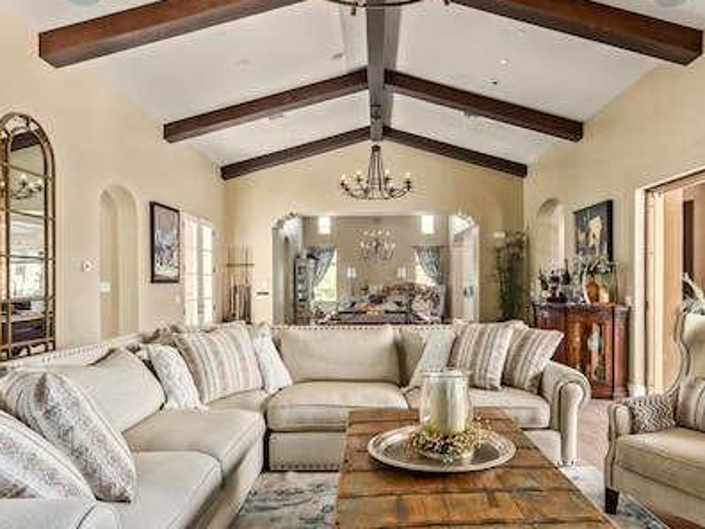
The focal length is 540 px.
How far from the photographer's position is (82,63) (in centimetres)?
461

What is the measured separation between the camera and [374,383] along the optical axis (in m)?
3.86

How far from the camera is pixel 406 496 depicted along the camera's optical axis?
1.65 meters

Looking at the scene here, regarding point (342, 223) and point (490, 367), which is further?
point (342, 223)

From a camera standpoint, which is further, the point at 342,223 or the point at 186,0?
the point at 342,223

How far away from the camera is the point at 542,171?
26.0ft

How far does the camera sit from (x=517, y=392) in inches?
135

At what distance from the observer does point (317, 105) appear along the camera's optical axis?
7.15 m

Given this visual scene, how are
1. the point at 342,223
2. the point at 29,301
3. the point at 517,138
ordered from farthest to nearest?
1. the point at 342,223
2. the point at 517,138
3. the point at 29,301

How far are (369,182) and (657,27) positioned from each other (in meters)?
4.03

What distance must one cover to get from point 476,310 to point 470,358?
18.0 feet

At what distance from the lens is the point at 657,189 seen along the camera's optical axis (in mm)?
4848

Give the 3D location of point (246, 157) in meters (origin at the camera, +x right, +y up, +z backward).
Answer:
(-1.66, 1.68, -8.74)

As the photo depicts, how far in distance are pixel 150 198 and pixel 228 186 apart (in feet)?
10.4

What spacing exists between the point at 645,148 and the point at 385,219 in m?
9.24

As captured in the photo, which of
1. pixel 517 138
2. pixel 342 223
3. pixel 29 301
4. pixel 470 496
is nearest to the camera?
pixel 470 496

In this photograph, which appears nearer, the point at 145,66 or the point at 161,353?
the point at 161,353

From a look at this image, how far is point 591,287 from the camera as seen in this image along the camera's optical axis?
221 inches

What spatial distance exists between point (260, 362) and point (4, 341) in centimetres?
164

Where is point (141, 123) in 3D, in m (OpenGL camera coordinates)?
(-2.17, 1.45, -5.77)

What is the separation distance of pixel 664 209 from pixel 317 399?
156 inches

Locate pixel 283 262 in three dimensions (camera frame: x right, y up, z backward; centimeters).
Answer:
(-152, 2, -1230)

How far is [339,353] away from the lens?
403cm
